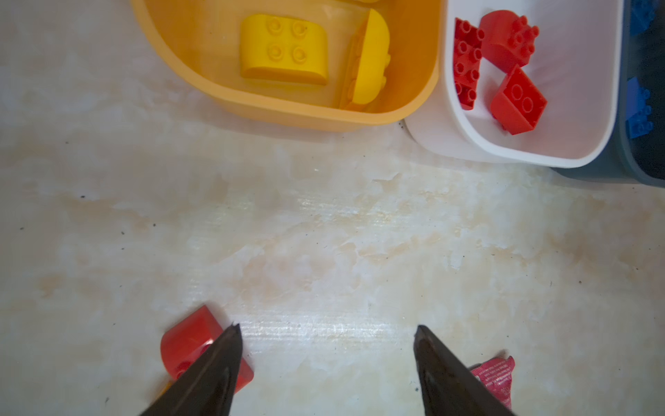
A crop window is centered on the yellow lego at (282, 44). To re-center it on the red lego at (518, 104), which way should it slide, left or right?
Right
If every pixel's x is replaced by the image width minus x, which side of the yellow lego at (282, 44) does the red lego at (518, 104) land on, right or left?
Left
